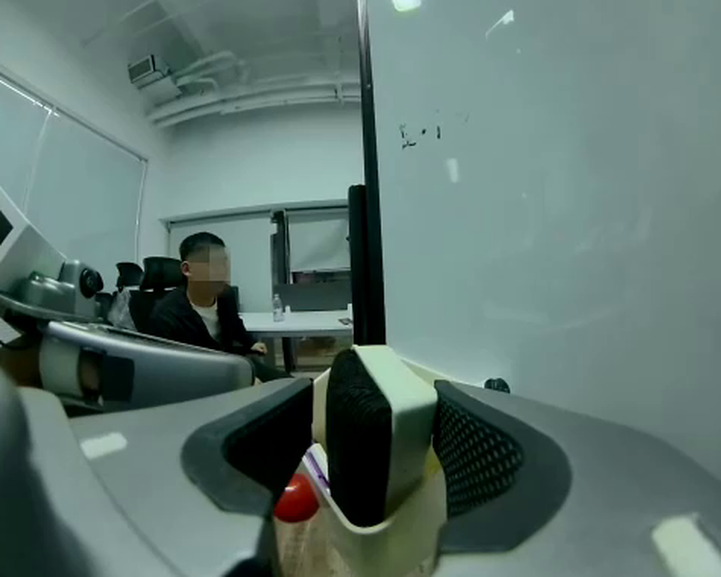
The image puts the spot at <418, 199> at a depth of sixteen centimetres.
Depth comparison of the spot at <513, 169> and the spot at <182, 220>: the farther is the spot at <182, 220>.
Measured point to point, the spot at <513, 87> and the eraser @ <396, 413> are eighteen centimetres apart.
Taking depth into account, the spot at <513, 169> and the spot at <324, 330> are one hundred forty-seven centimetres apart.
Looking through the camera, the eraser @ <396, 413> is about nine centimetres away.
